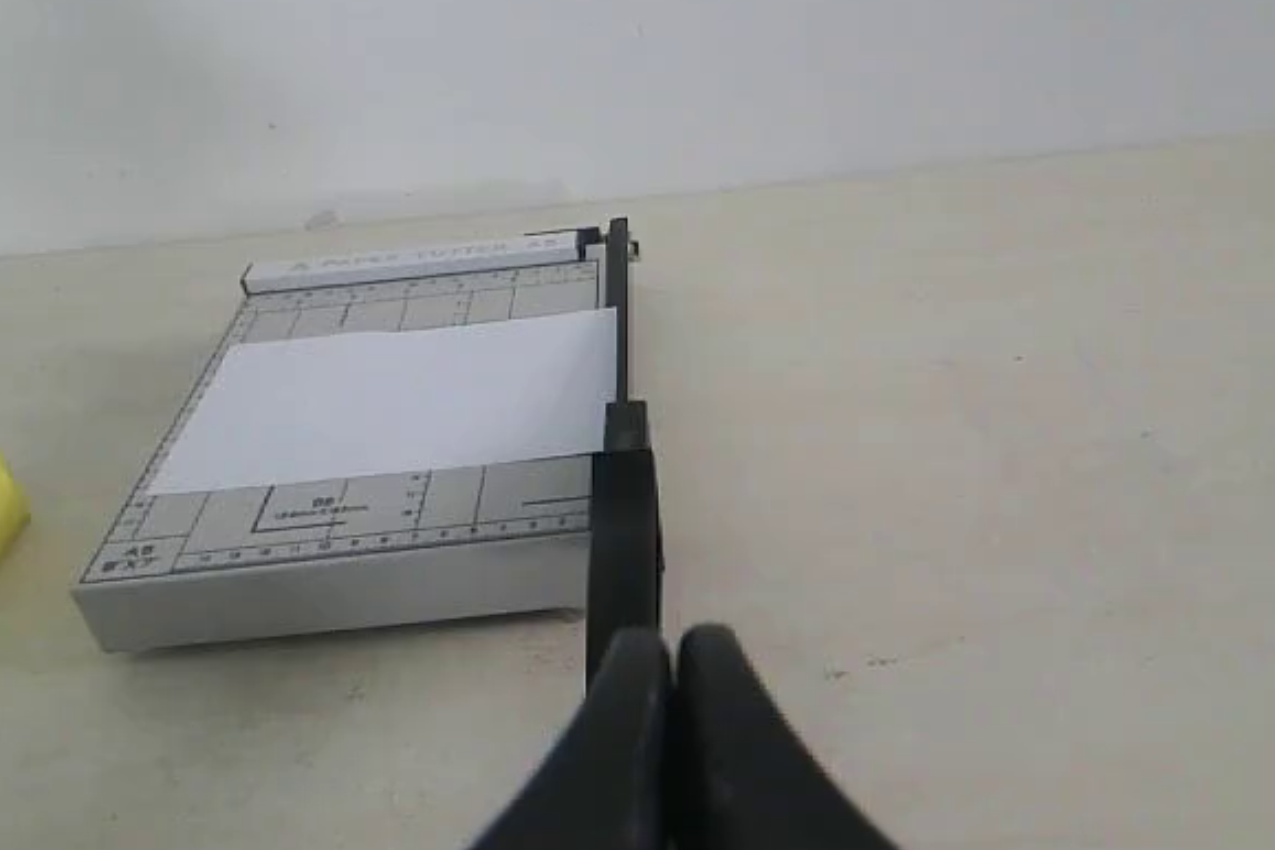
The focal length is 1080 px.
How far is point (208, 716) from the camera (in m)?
0.361
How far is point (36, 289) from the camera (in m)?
0.656
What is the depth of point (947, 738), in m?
0.325
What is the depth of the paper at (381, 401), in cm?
43.5
